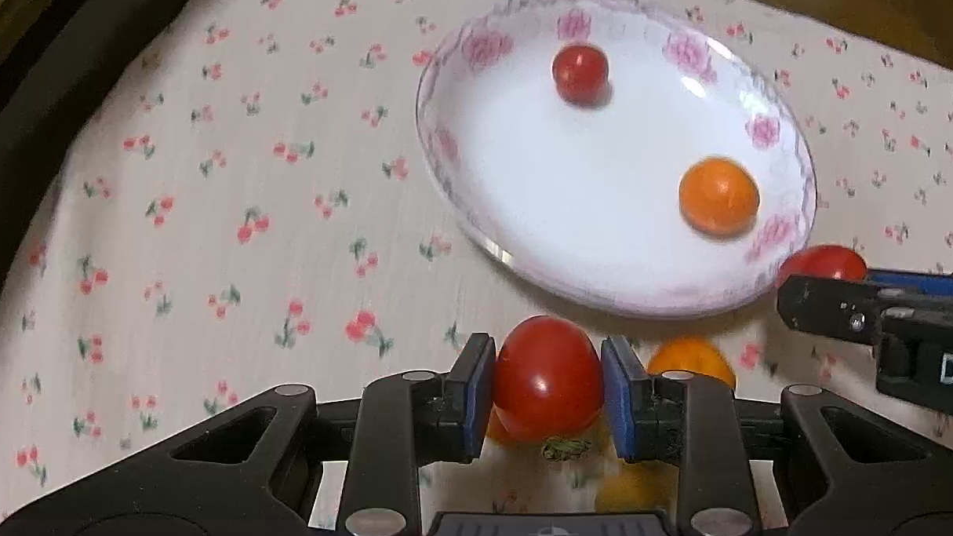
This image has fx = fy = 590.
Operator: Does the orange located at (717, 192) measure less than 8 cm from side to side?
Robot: yes
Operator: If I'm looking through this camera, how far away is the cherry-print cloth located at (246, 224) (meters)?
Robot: The cherry-print cloth located at (246, 224) has a depth from the camera of 0.221 m.
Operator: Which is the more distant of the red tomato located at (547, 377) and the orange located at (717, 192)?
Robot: As for the red tomato located at (547, 377) and the orange located at (717, 192), the farther away is the orange.
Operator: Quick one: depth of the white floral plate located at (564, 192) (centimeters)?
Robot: Seen from the camera, the white floral plate located at (564, 192) lies at a depth of 26.0 cm.
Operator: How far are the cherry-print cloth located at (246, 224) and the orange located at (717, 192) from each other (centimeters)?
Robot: The real-world distance between the cherry-print cloth located at (246, 224) and the orange located at (717, 192) is approximately 19.9 cm.
